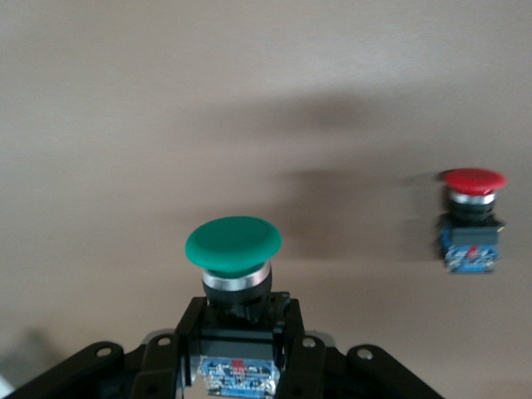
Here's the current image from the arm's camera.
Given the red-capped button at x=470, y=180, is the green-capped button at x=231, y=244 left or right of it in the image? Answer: left
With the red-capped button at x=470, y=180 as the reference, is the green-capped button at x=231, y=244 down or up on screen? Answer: down
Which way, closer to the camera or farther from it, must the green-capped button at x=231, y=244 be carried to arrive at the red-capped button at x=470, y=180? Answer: farther
